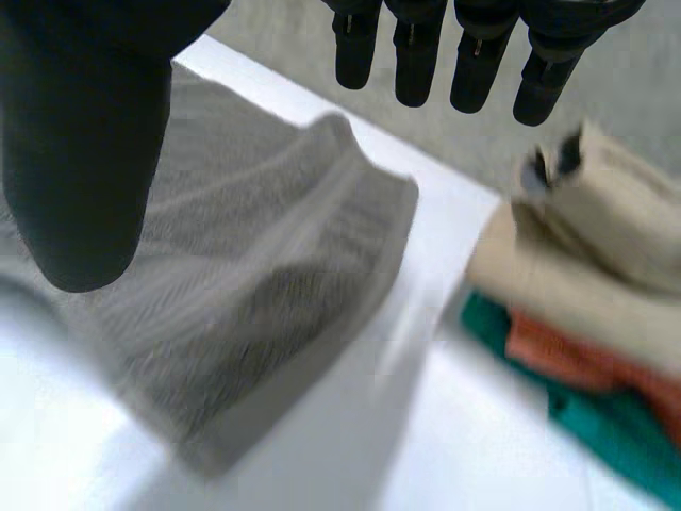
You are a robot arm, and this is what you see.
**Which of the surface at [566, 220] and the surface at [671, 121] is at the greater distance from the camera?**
The surface at [671, 121].

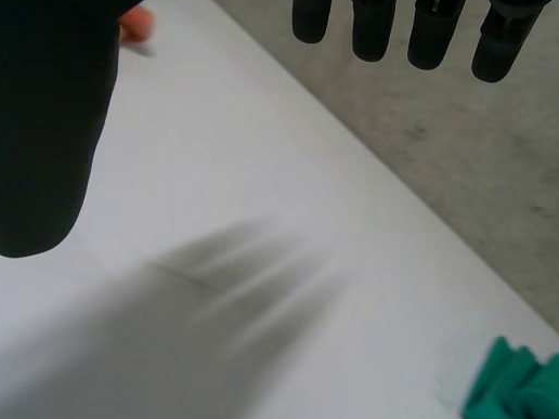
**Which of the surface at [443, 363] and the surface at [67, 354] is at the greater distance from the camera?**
The surface at [443, 363].

